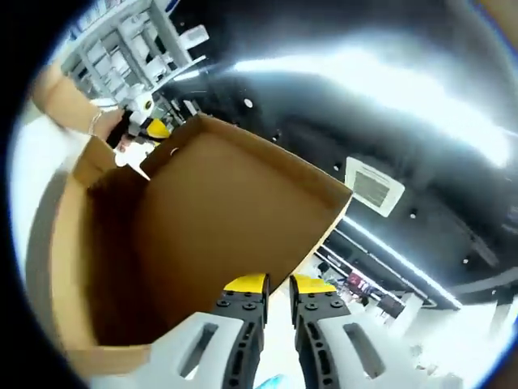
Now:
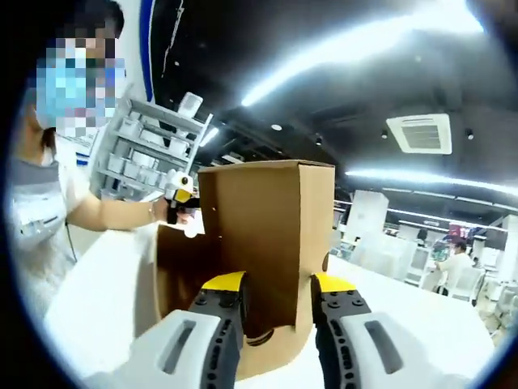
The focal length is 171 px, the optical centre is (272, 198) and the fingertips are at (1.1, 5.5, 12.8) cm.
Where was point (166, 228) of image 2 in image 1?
[99, 146]
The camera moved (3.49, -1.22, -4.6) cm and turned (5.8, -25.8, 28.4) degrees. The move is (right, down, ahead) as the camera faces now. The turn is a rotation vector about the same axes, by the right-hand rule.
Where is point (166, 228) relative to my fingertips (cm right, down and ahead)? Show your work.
Same point in image 1: (99, 146)
Lens distortion: too large to triangulate
Depth by eye ≈ 27.8 cm
Right of the camera ≈ -20.5 cm
Down from the camera ≈ 5.9 cm
Offset = (right, down, depth) − fingertips = (-20.5, 5.9, 27.8) − (1.1, 5.5, 12.8) = (-21.6, 0.4, 15.0) cm
Between the fingers? no
